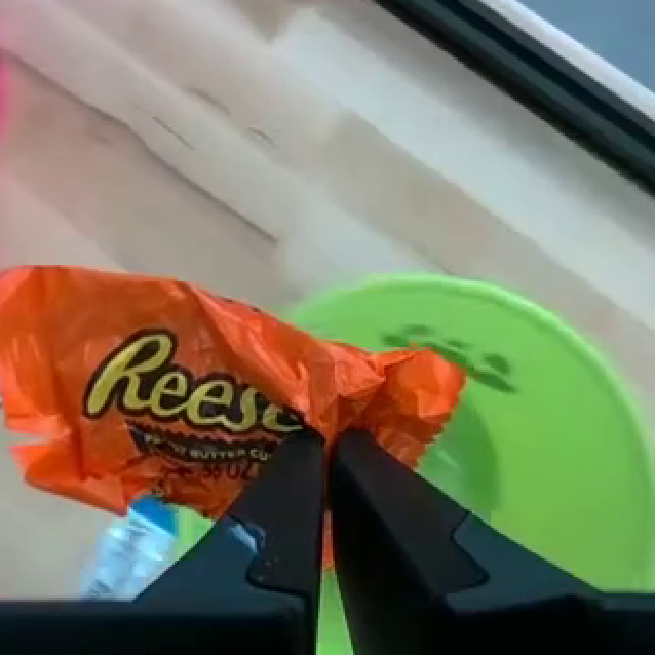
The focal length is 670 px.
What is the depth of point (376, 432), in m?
0.114
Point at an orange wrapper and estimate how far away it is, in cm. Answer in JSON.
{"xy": [161, 382], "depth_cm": 11.3}
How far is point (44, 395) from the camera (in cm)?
11.3
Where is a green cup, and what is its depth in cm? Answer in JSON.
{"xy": [538, 458], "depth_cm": 26.3}
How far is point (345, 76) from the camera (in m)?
0.334
